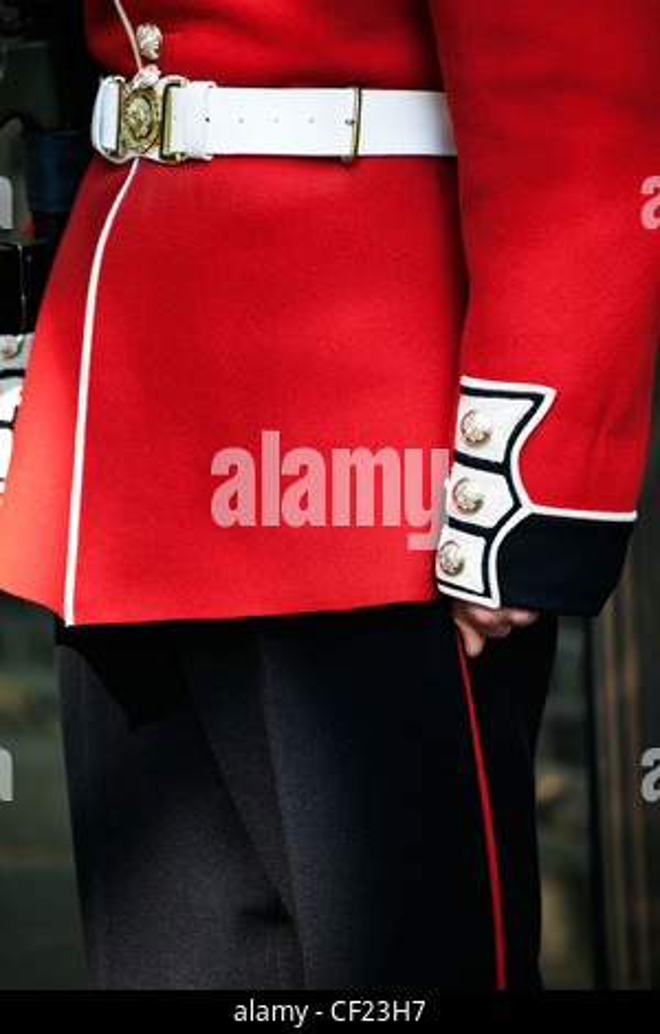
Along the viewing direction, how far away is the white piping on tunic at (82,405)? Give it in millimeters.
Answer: 2152mm.
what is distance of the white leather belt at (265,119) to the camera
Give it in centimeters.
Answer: 209.6cm.
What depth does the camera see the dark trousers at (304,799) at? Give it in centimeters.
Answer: 209.7cm.
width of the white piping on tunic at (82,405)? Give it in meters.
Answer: 0.007m.
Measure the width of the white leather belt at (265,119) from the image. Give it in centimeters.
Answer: 4.9cm.
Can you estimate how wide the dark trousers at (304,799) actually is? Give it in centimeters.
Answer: 37.3cm.
